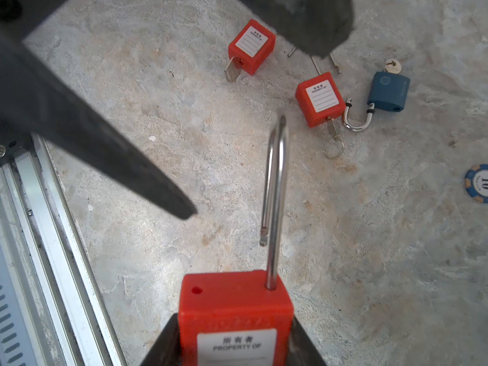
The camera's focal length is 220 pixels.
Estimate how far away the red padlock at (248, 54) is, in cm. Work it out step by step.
True size: about 4.2 cm
Endpoints: (232, 41), (260, 64)
Apparent size = sqrt((260 - 232)^2 + (64 - 41)^2) = 36 px
Distance from the camera = focal length * true size / apparent size = 220 * 4.2 / 36 = 25.7 cm
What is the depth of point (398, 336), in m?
0.234
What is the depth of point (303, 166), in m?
0.264
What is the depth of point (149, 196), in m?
0.067
